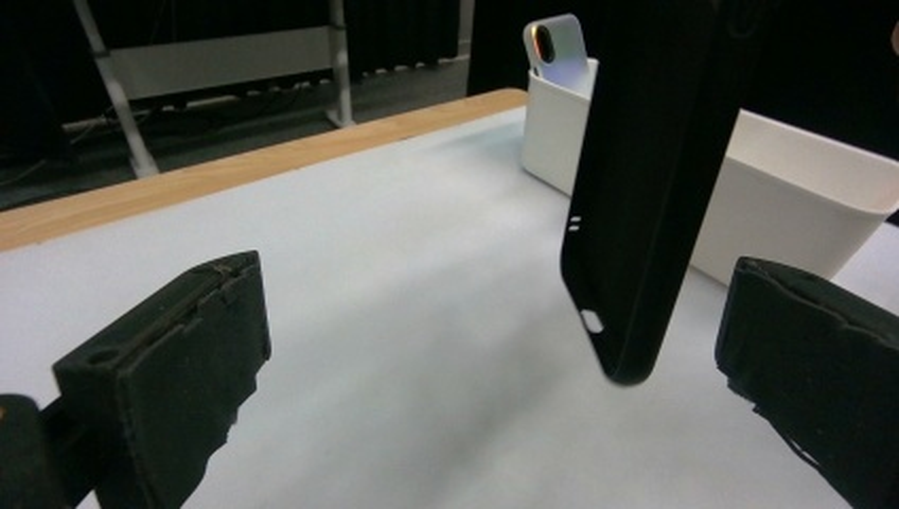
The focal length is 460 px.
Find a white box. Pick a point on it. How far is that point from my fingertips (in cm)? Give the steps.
Where the fingertips would meet: pixel (488, 285), depth ≈ 11.4 cm
White box: pixel (556, 104), depth ≈ 39.3 cm
Forward = object depth − fingertip depth = 39.3 − 11.4 = 27.9 cm
Right of the fingertips ≈ 8.2 cm
Down from the fingertips ≈ -13.6 cm
Distance = √(forward² + right² + down²) = √(27.9² + 8.2² + (-13.6)²) = 32.1 cm
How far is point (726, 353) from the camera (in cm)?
8.9
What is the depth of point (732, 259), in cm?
33.1
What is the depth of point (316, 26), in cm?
175.9
